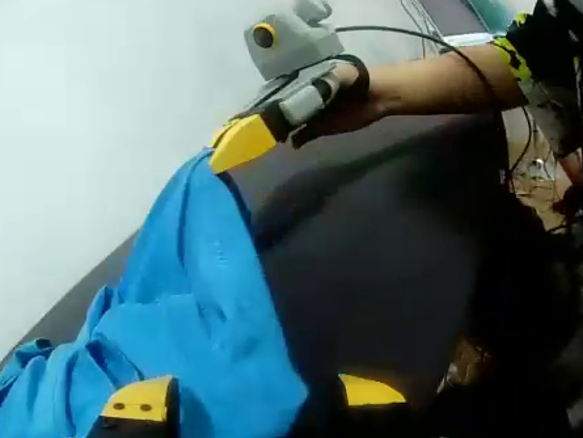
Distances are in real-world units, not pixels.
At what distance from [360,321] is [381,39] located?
2021 millimetres

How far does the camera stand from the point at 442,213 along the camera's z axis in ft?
0.63

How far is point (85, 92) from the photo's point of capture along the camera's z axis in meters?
0.51

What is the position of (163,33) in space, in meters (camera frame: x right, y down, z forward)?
(-0.361, -0.586, 0.641)

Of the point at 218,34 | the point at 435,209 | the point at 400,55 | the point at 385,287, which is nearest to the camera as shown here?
the point at 385,287

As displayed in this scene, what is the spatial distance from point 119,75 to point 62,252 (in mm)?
488

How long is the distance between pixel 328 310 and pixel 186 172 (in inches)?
5.15

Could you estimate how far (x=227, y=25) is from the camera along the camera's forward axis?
793 mm

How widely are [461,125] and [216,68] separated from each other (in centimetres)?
74.2

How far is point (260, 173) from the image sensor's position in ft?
1.70

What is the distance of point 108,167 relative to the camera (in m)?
0.57

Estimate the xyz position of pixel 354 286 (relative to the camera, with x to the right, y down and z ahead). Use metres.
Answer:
(0.040, 0.042, 0.169)

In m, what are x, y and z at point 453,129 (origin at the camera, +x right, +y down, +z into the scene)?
(0.224, -0.129, 0.320)

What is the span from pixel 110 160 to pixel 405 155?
0.65 meters

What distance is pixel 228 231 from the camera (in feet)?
0.54

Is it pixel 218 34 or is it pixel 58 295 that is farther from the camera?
pixel 218 34

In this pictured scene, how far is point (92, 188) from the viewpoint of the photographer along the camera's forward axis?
1.800 ft

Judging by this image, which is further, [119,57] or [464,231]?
[119,57]

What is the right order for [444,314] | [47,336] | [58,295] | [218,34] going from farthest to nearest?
[218,34] > [58,295] > [47,336] > [444,314]

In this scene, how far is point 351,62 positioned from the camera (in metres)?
0.22

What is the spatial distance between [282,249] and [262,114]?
0.12 m

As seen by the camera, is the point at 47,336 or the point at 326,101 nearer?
the point at 326,101

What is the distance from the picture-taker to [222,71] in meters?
0.80
